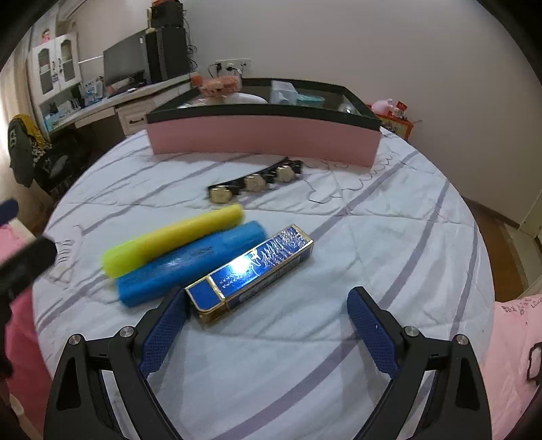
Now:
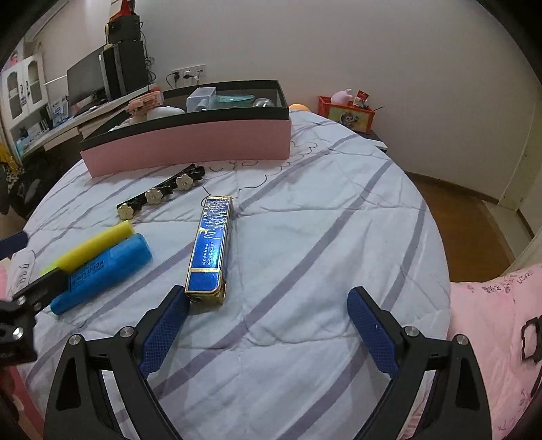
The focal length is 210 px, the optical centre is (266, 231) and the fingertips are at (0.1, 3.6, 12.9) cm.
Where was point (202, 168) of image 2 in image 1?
[300, 162]
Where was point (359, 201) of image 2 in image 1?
[434, 215]
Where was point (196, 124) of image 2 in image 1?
[281, 117]
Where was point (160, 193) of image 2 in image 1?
[263, 180]
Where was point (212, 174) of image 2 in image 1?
[309, 170]
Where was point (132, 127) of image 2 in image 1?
[209, 108]
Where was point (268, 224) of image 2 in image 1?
[377, 226]
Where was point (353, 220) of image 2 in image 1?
[434, 231]
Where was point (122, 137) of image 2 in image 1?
[196, 116]
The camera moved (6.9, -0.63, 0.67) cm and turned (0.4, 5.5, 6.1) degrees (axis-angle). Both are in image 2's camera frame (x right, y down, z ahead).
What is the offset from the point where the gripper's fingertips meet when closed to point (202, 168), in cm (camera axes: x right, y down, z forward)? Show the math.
Match in image 1: (300, 162)
Lens distortion: too large to triangulate
Estimated depth ~ 18.8 cm
Right of the camera ~ -6.2 cm
Down from the camera ~ -6.1 cm
From the fingertips = (right, down, depth) - fingertips = (-6.2, -6.1, 18.8) - (0.1, 3.6, 12.9) = (-6.3, -9.7, 5.9) cm
Would the fingertips close on that exact spot? no
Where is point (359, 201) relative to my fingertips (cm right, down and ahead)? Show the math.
Match in image 1: (434, 215)
Lens distortion: too large to triangulate
Estimated depth ~ 16.4 cm
Right of the camera ~ 7.8 cm
Down from the camera ~ -2.6 cm
From the fingertips = (right, down, depth) - fingertips = (7.8, -2.6, 16.4) - (0.1, 3.6, 12.9) = (7.7, -6.2, 3.5) cm
Would the fingertips close on that exact spot? no
